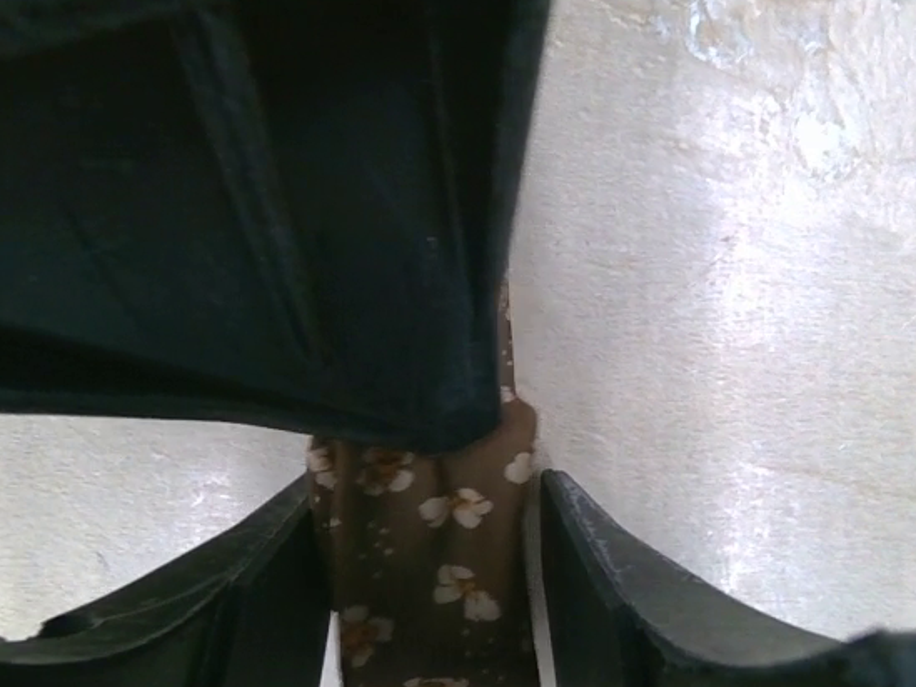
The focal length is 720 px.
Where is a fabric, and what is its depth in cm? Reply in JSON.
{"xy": [421, 512], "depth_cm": 11.5}
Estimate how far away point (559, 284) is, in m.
0.151
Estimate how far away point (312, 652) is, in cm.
12.6
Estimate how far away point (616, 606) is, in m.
0.081
